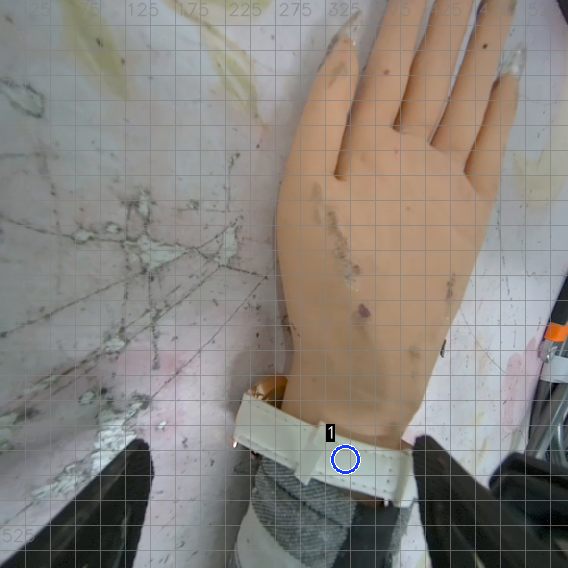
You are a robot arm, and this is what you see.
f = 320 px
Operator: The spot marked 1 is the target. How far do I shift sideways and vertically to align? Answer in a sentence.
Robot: Translate 0.9 inches to the right and 0.6 inches down.
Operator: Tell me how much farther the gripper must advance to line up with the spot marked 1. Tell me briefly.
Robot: Close to 0.4 inches.
